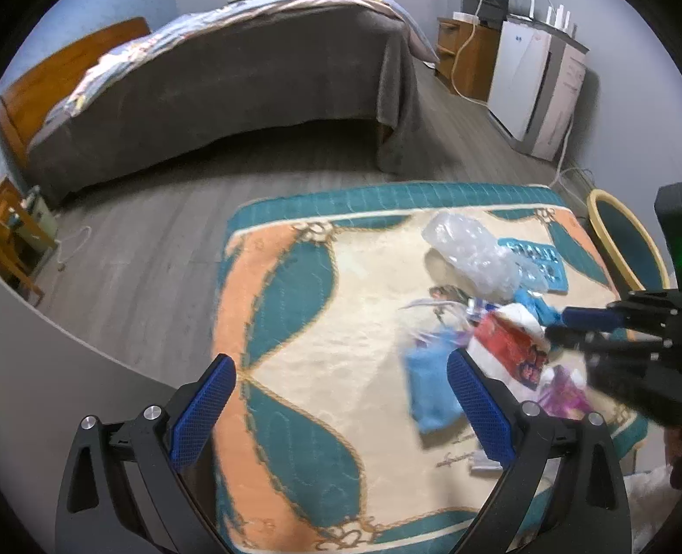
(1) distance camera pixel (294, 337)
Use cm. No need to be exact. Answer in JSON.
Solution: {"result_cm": 23}
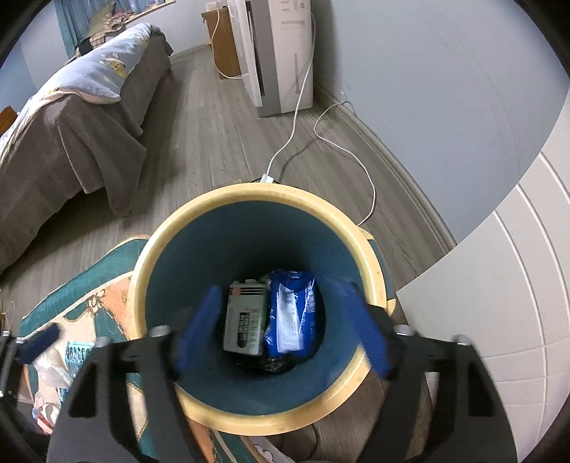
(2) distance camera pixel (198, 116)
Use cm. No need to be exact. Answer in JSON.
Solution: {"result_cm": 84}
